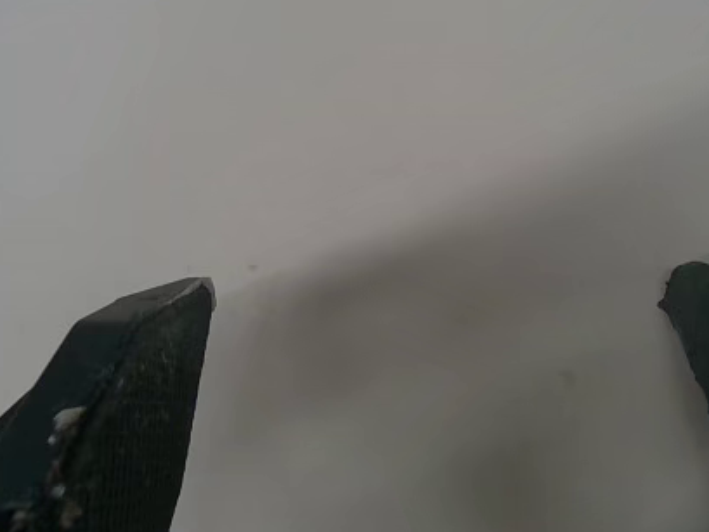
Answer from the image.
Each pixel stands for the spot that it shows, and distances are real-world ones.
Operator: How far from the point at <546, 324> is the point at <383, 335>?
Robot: 2.7 centimetres or so.
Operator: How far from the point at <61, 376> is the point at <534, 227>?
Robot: 7.5 centimetres or so.
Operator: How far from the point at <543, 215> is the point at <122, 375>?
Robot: 7.2 centimetres or so.
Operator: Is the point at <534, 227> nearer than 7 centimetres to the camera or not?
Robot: nope
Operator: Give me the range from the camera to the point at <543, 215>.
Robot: 11.3 centimetres or so.
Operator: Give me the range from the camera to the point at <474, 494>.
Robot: The depth is 10.2 centimetres.
